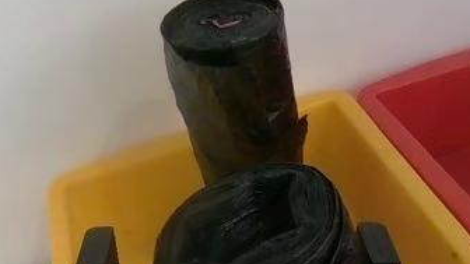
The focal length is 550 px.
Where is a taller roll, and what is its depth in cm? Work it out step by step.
Location: (225, 37)
Edges: (175, 95), (290, 71)
Size in pixels = √((290 − 175)² + (95 − 71)²) = 117 px
Actual size ≈ 4.5 cm
Depth = focal length × actual size ÷ size in pixels = 550 × 4.5 ÷ 117 = 21.2 cm
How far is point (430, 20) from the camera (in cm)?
32.9
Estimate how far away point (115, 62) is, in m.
0.288
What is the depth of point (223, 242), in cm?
13.7
